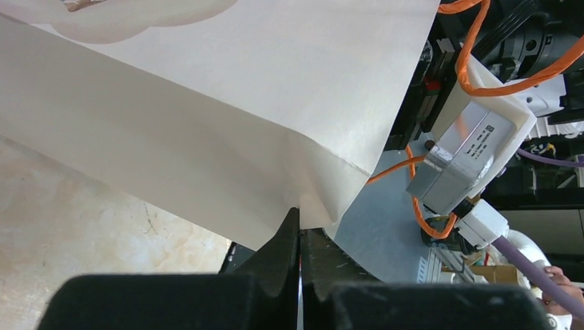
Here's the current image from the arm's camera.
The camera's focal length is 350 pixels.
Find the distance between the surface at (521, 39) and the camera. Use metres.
Looks like 0.189 m.
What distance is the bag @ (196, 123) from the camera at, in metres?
It's roughly 0.120 m from the lens.
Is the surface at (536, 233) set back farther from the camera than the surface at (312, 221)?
Yes.
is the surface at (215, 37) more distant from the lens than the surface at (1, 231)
No.
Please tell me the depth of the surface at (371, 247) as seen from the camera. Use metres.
Around 0.595 m.
